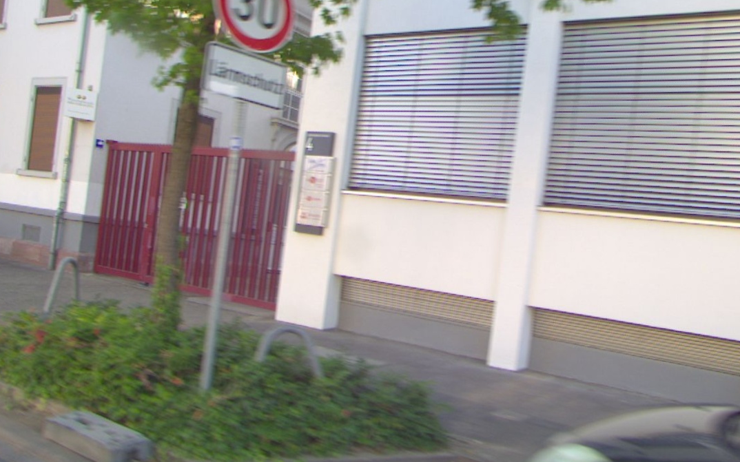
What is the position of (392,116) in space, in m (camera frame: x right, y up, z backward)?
(0.35, 1.61, -10.02)

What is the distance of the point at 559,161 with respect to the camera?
8.40m

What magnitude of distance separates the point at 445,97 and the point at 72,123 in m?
8.67

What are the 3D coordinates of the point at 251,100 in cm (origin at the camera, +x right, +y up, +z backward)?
(-79, 85, -475)

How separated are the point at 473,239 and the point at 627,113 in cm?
247

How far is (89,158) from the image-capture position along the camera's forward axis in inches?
563

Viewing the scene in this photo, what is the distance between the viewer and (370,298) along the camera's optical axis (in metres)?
10.2

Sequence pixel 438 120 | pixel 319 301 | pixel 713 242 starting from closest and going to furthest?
pixel 713 242
pixel 438 120
pixel 319 301

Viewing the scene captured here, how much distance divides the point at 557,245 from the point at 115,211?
981cm

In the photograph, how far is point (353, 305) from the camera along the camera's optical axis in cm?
1036

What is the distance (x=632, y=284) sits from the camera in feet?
25.1

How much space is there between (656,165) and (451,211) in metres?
2.75

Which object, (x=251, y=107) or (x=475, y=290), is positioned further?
(x=475, y=290)

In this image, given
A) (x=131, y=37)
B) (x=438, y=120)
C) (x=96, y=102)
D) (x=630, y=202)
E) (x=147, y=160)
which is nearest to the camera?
(x=131, y=37)

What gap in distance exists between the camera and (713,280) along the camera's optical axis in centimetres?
714

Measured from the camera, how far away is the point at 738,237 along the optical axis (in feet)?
23.1

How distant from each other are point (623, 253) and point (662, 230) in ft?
1.69

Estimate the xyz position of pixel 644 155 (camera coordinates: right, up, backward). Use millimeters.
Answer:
(3244, 861, -7781)

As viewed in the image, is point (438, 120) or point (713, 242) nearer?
point (713, 242)

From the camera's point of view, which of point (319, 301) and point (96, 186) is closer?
point (319, 301)

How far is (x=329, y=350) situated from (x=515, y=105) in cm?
392

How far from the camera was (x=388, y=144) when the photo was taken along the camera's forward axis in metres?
9.99

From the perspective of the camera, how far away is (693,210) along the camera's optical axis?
24.3 ft
